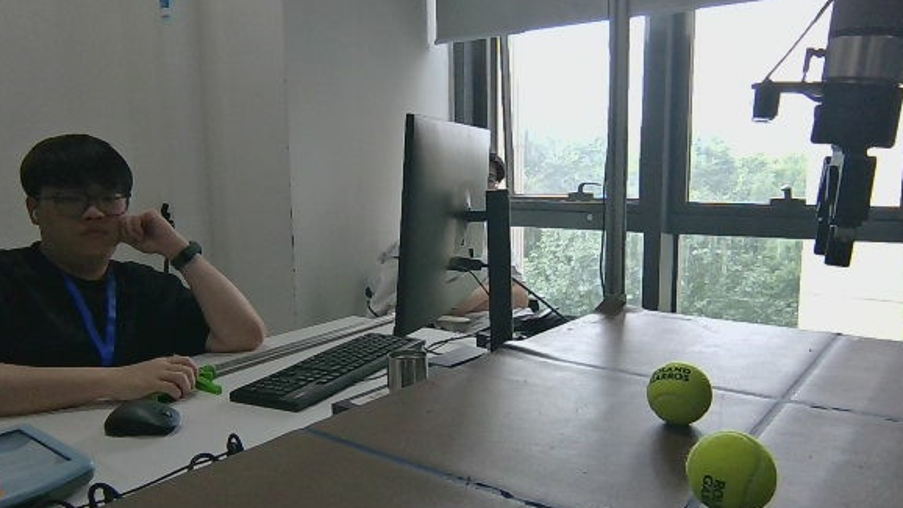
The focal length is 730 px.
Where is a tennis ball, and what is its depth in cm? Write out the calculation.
Pixel: (728, 468)
Edge pixels: (688, 474), (775, 474)
Apparent size = 775 − 688 = 87 px
Real size ≈ 6.5 cm
Depth = focal length × real size ÷ apparent size = 730 × 6.5 ÷ 87 = 54.5 cm
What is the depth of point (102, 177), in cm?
130.6
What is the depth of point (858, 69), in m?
0.615
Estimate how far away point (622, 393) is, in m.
0.899
